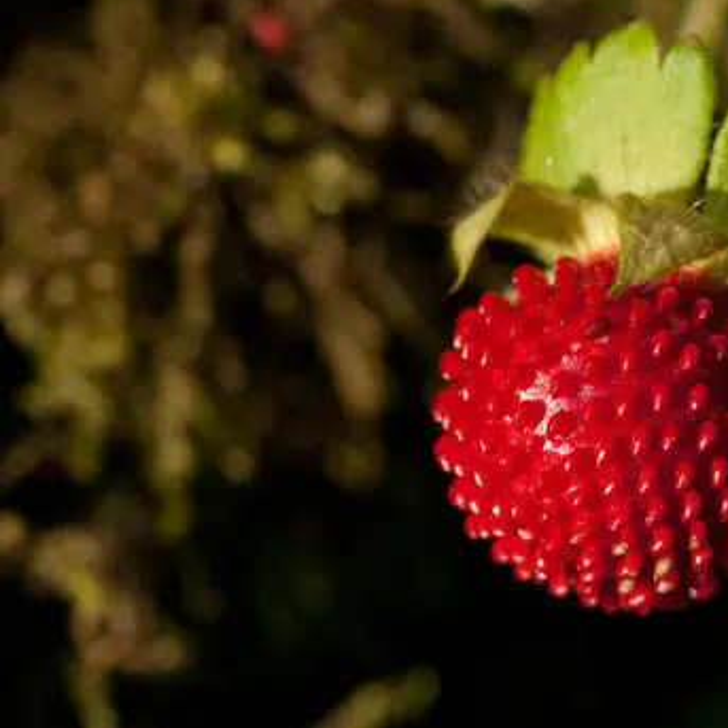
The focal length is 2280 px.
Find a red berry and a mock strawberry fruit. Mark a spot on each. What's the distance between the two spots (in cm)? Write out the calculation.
Red berry: at (620, 434), depth ≈ 7.1 cm
Mock strawberry fruit: at (659, 325), depth ≈ 7.2 cm
Difference in the image plane ≈ 0.4 cm
Depth difference = 7.2 - 7.1 = 0.1 cm
Total distance = √(difference in the image plane² + depth difference²) = √(0.4² + 0.1²) = 0.4 cm
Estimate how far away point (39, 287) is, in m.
0.088
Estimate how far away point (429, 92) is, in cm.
9.1
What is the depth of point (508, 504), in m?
0.072
